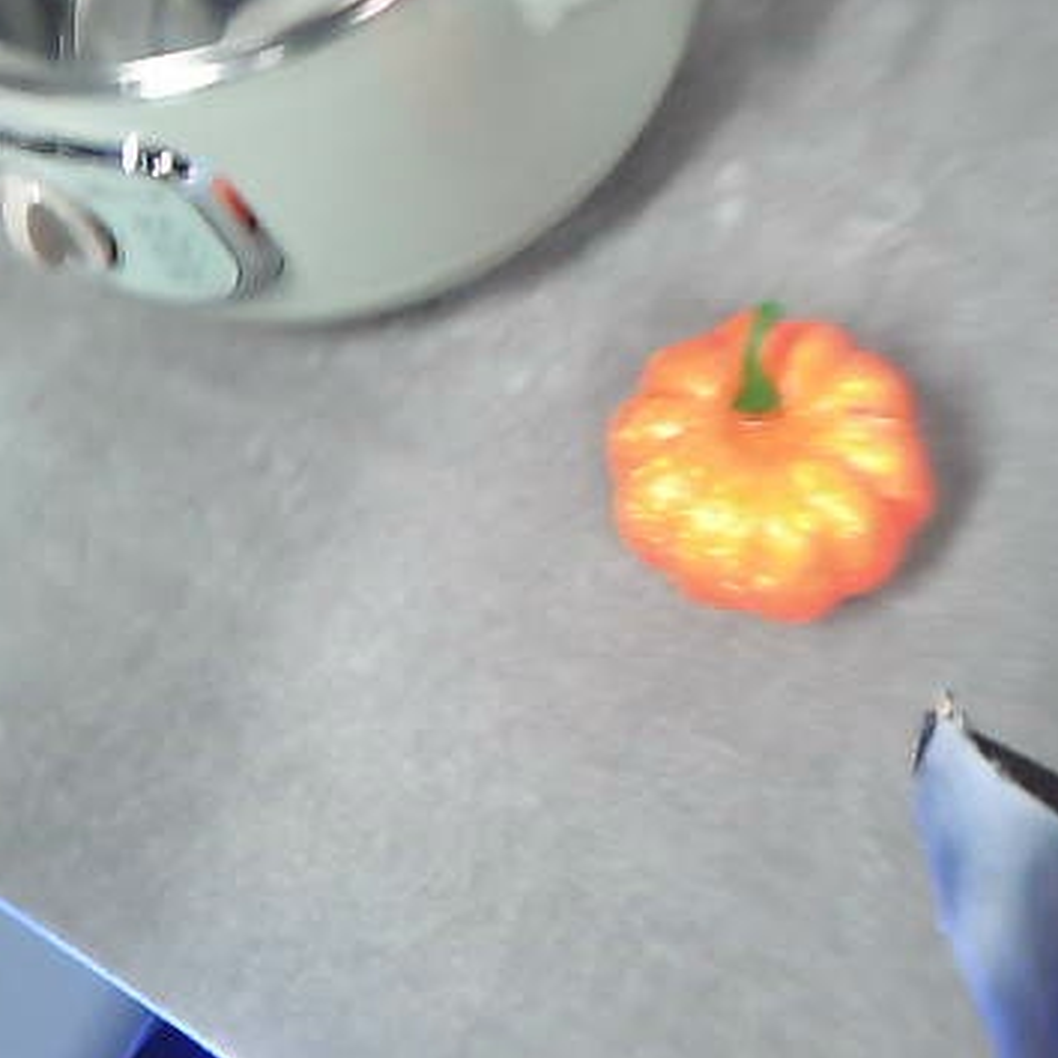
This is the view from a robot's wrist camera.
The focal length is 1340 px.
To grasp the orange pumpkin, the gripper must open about 8.0cm.
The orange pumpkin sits 33.6cm from the camera.
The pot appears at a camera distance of 32.4cm.
